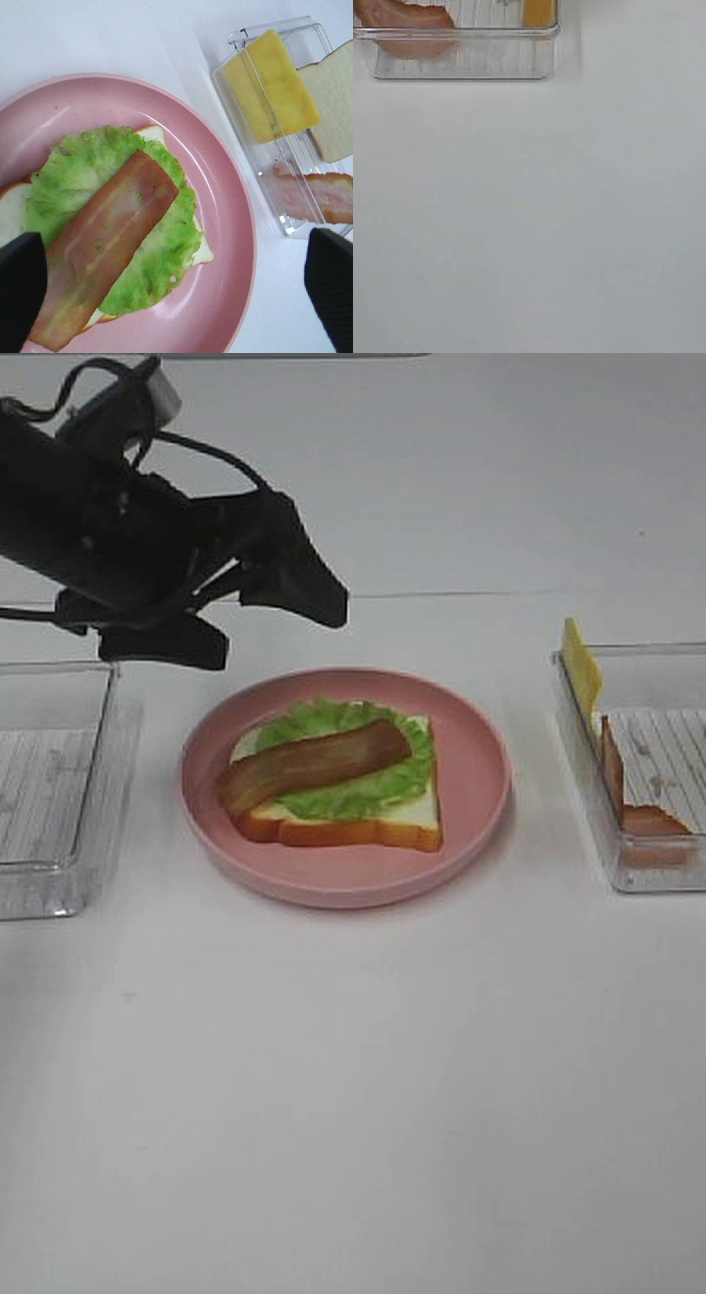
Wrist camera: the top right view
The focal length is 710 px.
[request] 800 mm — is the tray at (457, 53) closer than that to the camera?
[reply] Yes.
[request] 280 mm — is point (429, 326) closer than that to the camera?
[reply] No.
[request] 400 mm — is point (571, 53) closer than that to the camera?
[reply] No.
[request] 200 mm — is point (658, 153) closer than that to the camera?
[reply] No.
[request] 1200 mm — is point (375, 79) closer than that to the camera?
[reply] Yes.
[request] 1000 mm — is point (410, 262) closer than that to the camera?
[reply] Yes.
